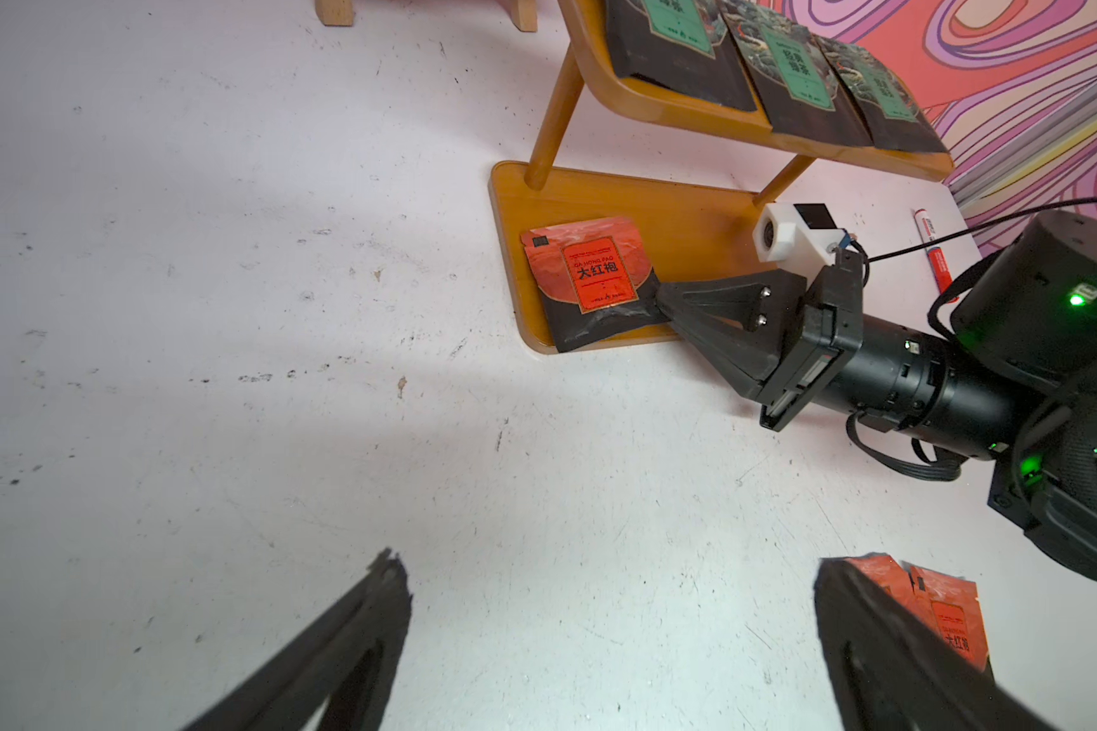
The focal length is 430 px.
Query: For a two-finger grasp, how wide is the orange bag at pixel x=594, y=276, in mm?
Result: 75 mm
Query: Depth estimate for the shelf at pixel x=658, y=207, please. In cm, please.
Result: 35.2 cm
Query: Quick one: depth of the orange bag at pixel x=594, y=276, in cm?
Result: 27.1 cm
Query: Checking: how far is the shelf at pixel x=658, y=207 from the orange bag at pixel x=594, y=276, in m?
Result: 0.115 m
